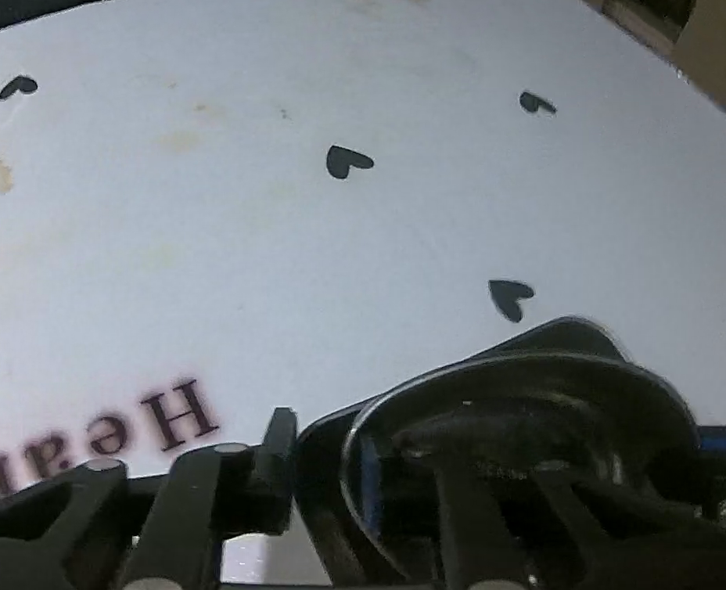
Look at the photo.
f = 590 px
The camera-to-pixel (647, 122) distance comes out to sixteen inches.
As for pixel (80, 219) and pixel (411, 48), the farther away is pixel (411, 48).
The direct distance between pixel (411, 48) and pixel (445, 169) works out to five inches.
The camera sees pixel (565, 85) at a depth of sixteen inches.
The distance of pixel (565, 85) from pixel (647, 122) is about three inches.
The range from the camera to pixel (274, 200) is eleven inches.
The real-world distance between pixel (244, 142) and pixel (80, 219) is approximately four inches.
